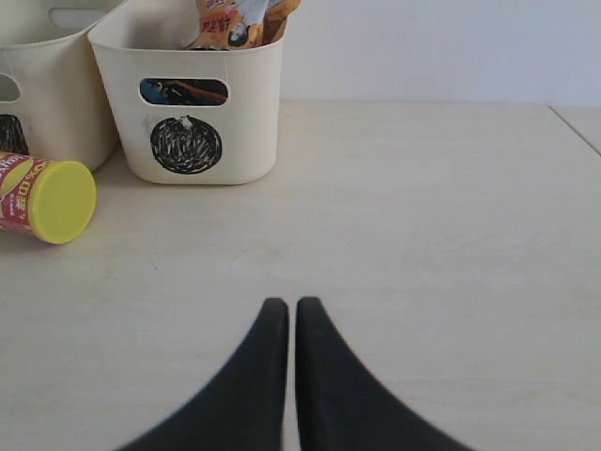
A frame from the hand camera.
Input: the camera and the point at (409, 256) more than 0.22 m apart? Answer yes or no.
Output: Yes
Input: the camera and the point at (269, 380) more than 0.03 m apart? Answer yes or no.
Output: Yes
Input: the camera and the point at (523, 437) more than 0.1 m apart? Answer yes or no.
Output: Yes
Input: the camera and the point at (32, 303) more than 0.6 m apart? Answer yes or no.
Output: No
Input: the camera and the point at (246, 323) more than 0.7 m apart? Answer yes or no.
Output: No
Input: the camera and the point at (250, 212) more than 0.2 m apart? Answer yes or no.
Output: Yes
